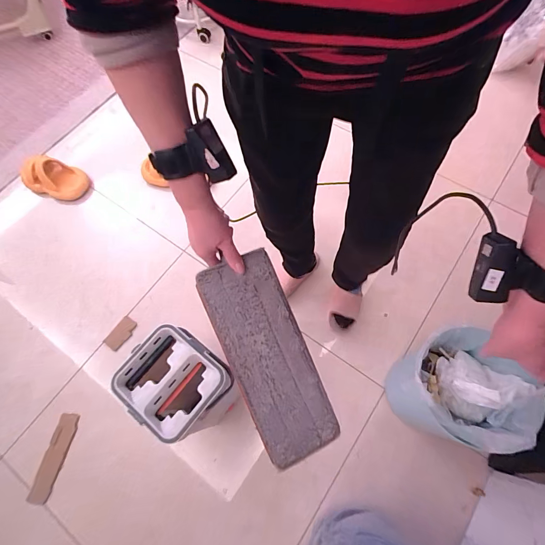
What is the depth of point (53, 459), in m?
0.935
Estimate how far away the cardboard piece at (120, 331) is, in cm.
109.1
